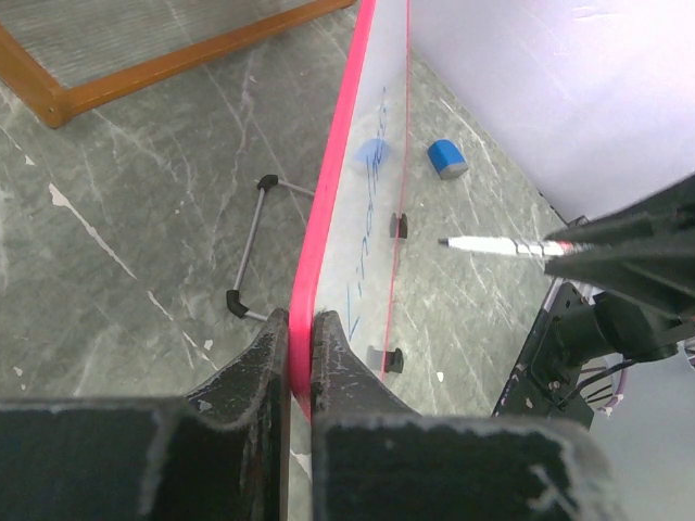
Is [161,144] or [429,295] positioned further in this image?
[429,295]

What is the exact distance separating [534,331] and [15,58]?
0.613 meters

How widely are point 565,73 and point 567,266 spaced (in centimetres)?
57.8

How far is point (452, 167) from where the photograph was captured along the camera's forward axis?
634 millimetres

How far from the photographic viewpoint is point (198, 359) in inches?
14.19

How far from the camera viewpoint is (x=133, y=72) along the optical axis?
1.413ft

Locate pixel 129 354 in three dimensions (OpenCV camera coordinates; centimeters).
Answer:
(-16.0, 6.9, 33.5)

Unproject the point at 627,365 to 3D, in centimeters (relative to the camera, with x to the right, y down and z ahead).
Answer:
(33.3, 12.5, 56.8)

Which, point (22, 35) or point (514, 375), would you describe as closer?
point (22, 35)

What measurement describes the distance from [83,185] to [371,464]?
0.406 meters

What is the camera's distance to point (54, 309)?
0.319 metres

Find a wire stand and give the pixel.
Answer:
(248, 250)

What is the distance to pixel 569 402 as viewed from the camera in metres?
0.576

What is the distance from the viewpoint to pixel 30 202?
34.1 cm

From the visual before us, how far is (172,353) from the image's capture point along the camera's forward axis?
35.1 cm

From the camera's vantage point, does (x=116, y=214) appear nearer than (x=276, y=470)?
No

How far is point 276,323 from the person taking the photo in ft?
0.405

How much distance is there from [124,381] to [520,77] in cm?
71.8
